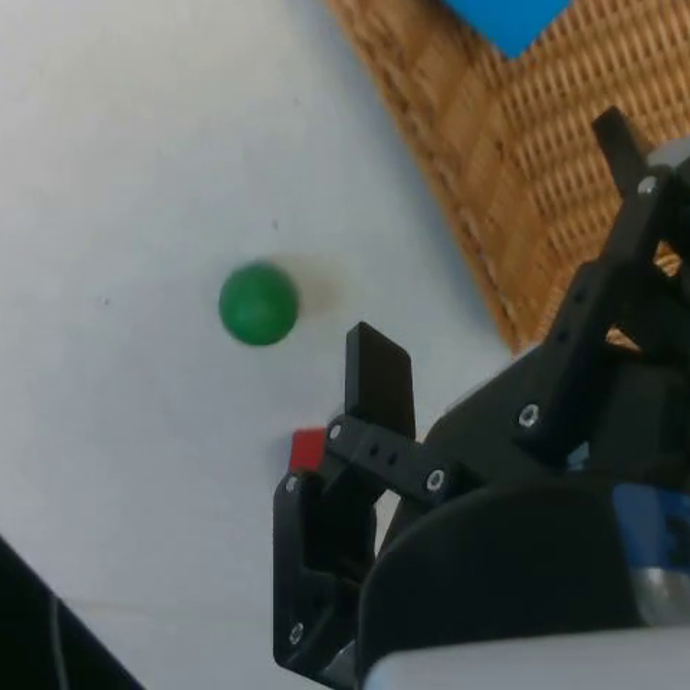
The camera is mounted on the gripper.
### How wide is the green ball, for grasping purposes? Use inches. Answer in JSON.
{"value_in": 1.6}

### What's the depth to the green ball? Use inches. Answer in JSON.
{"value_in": 17.7}

